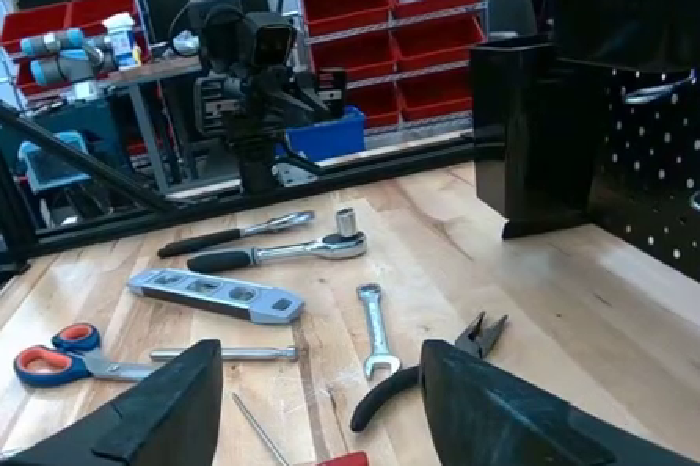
Shifting the wrench at <369, 292> onto where the thin metal rod at <267, 441> is means going, along the camera's axes, 8.7 centimetres to the left, 8.7 centimetres down and 12.7 centimetres back.
With respect to the fingertips, the dark-handled pliers at <477, 339> shows up on the right side of the frame.
Vertical direction of the thin metal rod at <267, 441> from the dark-handled pliers at <477, 339> in the frame: down
